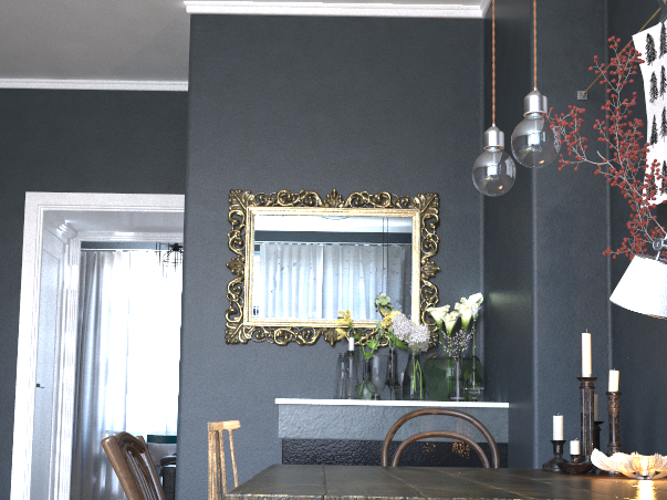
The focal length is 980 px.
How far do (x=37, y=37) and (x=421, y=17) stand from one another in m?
2.15

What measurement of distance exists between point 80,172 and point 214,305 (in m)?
1.79

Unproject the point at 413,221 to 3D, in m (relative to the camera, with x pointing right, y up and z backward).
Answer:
(0.39, 0.14, -4.90)

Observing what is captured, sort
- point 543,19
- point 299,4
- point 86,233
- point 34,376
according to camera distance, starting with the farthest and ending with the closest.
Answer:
point 86,233 → point 34,376 → point 299,4 → point 543,19

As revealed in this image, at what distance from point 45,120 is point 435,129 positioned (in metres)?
2.59

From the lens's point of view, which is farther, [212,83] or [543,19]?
[212,83]

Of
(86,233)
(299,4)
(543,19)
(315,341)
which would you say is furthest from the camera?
(86,233)

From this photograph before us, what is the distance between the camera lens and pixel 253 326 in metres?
4.79

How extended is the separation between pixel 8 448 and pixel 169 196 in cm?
181

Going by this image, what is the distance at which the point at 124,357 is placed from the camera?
10.4 meters

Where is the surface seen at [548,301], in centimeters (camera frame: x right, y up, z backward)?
(82, -20, -375)

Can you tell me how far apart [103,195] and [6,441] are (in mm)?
1610

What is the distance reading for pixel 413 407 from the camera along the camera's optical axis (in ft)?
13.6

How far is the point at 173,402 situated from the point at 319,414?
6475 millimetres

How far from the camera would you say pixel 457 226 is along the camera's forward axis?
4.93 meters

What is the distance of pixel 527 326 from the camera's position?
384 cm

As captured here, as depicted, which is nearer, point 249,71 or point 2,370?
point 249,71

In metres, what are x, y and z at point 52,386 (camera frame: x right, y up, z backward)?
(-1.90, -0.92, -6.56)

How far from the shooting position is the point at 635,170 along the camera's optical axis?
2142mm

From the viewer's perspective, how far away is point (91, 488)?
33.3ft

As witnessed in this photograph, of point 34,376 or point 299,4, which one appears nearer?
point 299,4

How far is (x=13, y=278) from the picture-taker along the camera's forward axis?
5.99 m

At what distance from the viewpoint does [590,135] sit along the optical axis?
3.87 m
